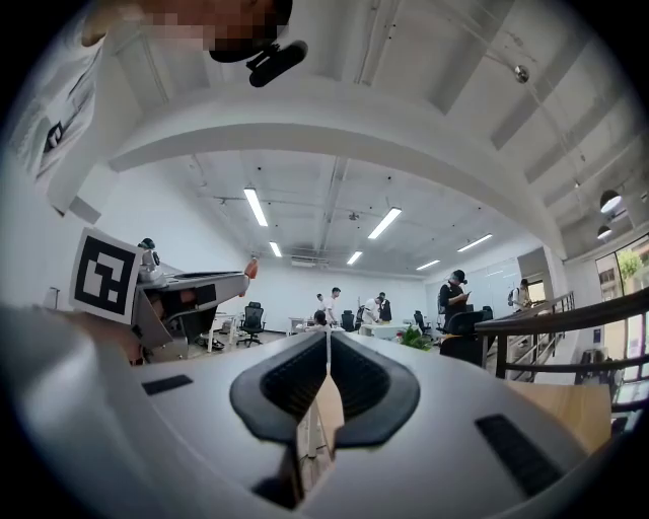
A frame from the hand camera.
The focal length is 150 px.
Between the spot at pixel x=375, y=120 and the spot at pixel x=346, y=322, the one more in the foreground is the spot at pixel x=375, y=120.
Comparing the spot at pixel x=386, y=218 with the spot at pixel x=403, y=234, the object at greater depth is the spot at pixel x=403, y=234.
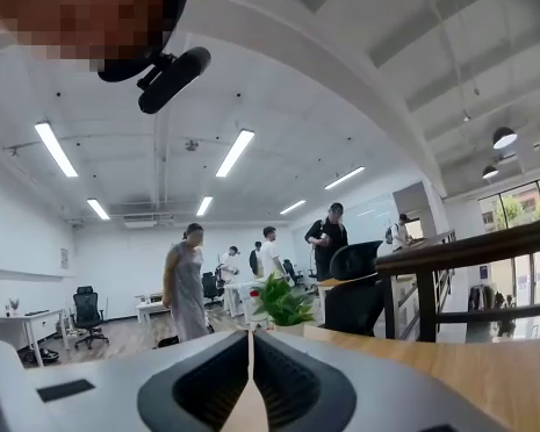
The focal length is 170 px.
Between the spot at pixel x=340, y=124 and the spot at pixel x=214, y=229, the one more in the foreground is the spot at pixel x=340, y=124.
Comparing the spot at pixel x=352, y=316 with the spot at pixel x=324, y=124, the object at greater depth is the spot at pixel x=324, y=124.
